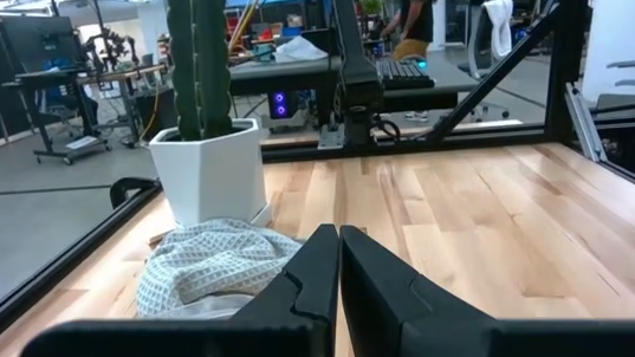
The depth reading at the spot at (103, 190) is 2.64 meters.
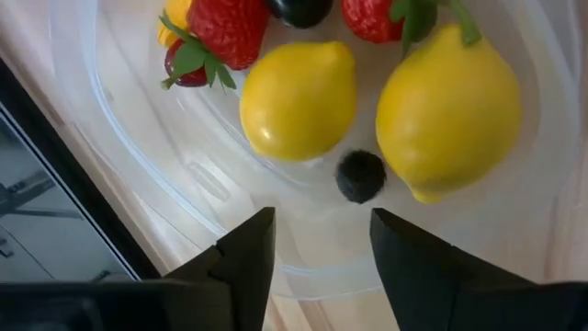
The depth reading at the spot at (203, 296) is 0.05 meters.
